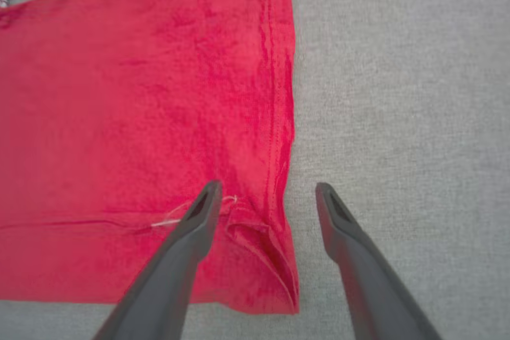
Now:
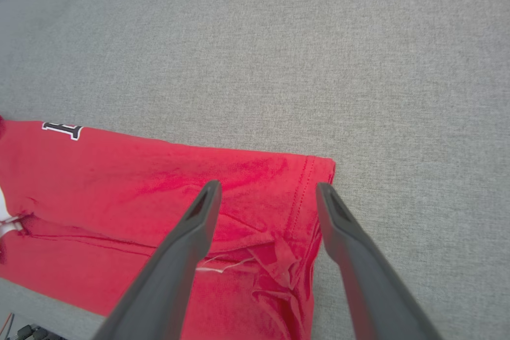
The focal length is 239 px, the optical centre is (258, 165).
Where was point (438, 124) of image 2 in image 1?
[386, 38]
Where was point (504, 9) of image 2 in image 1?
out of view
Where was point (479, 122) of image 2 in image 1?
[421, 32]
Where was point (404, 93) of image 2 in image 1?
[351, 13]
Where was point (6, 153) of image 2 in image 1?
out of view
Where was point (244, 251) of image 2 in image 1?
hidden
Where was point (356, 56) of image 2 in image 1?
out of view
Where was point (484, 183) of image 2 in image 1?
[434, 85]
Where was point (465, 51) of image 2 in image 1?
out of view
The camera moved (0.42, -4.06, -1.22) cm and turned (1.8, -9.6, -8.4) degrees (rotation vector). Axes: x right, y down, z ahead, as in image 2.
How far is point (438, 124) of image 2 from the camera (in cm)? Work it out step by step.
In image 1: (386, 38)
Lens distortion: small
With the camera's turn undone = (386, 38) rotated by (-1.8, 9.6, 8.4) degrees = (460, 58)
Parallax in y = 58 - 124 = -66 px
Pixels from centre = 58 - 165 = -107 px
Depth = (focal length * move down - pixels from centre * move ahead) / parallax = (239 * (-4.06) - (-107) * (-1.22)) / (-66) = (-970.34 - 130.54) / (-66) = -1100.88 / (-66) = 16.7 cm
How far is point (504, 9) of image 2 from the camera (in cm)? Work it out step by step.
In image 1: out of view, so can't triangulate
Depth by eye: about 17.8 cm
